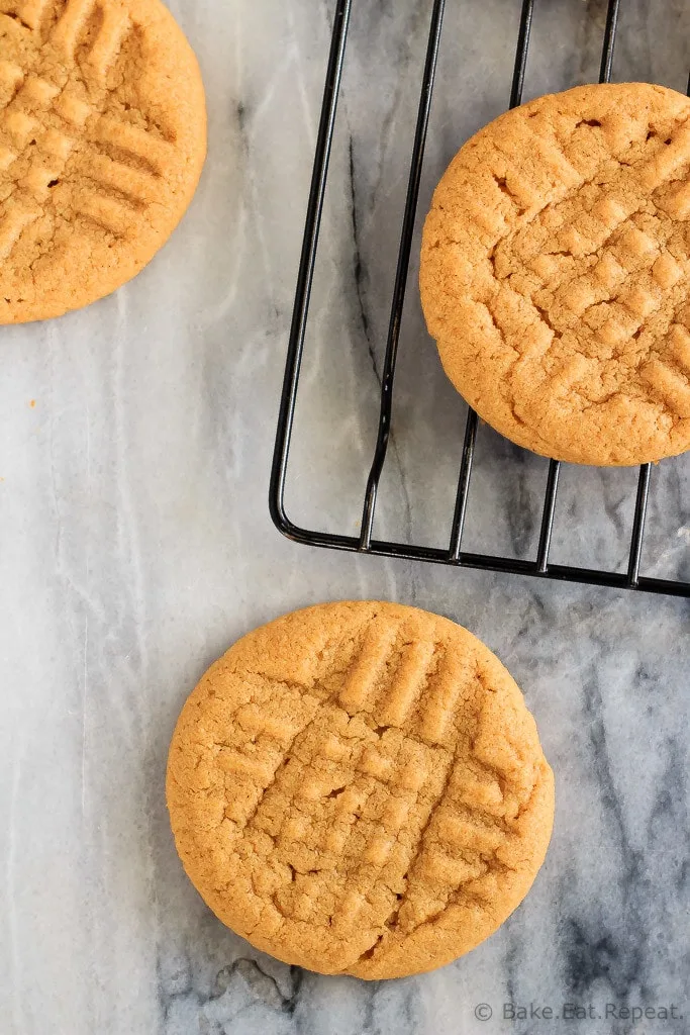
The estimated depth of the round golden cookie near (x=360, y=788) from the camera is 267 millimetres.
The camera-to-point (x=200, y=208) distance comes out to 286 millimetres.
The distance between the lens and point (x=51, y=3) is 276 millimetres.
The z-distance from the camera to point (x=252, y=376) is 285 millimetres.
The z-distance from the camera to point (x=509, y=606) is 285 millimetres.
